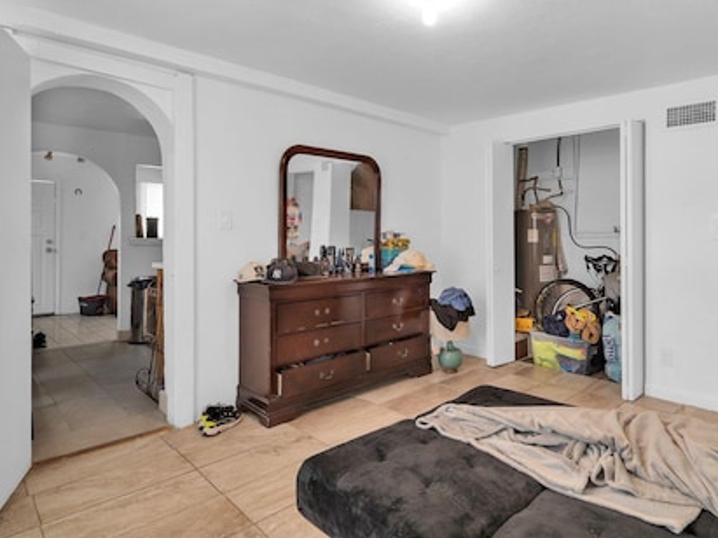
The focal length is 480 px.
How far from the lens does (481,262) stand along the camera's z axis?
15.2 feet

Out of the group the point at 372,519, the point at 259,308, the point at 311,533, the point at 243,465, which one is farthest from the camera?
the point at 259,308

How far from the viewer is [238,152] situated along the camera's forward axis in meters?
3.46

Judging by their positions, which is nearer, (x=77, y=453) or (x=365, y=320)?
(x=77, y=453)

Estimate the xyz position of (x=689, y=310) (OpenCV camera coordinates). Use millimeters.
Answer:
(2403, 298, 3254)

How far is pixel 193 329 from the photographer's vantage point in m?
3.32

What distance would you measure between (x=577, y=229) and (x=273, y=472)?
13.0 ft

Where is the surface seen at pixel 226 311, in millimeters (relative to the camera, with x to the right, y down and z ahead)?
(-886, 282, 3484)

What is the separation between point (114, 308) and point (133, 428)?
193 inches

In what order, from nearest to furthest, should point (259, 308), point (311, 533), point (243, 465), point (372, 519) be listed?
point (372, 519)
point (311, 533)
point (243, 465)
point (259, 308)

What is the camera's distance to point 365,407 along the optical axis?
3500mm

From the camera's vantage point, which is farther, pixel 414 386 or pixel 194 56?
pixel 414 386

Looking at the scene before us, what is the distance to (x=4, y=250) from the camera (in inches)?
93.3

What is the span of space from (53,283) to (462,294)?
6.35 metres

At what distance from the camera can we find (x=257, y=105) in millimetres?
3519

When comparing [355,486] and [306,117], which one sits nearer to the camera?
[355,486]

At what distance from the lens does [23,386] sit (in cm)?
266

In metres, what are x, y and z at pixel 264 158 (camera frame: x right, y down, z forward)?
(-0.66, -0.82, 3.58)

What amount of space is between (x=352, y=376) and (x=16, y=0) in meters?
2.89

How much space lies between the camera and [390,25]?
251cm

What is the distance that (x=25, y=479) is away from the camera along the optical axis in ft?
8.90

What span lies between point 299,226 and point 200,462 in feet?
5.65

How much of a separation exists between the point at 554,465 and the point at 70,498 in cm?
222
